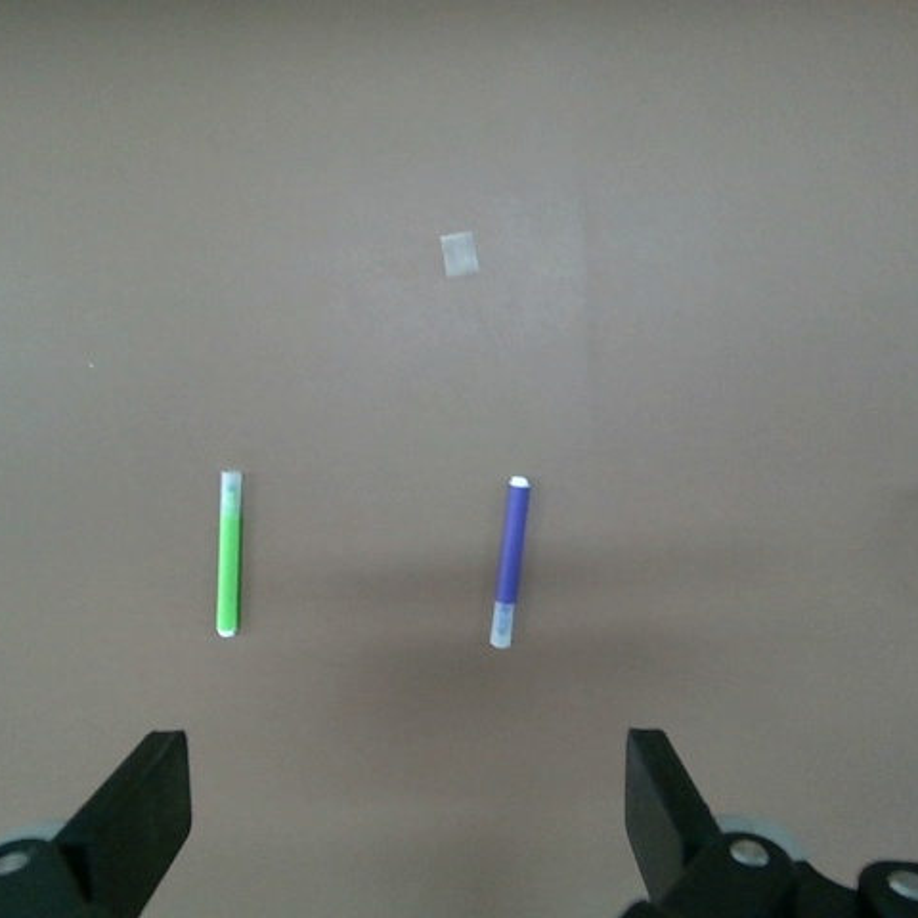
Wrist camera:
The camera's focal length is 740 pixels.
find the forward offset of the green pen from the fingertips along the gripper's axis
Looks like 16.3 inches.
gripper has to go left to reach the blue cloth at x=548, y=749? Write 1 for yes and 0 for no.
This photo doesn't show any blue cloth.
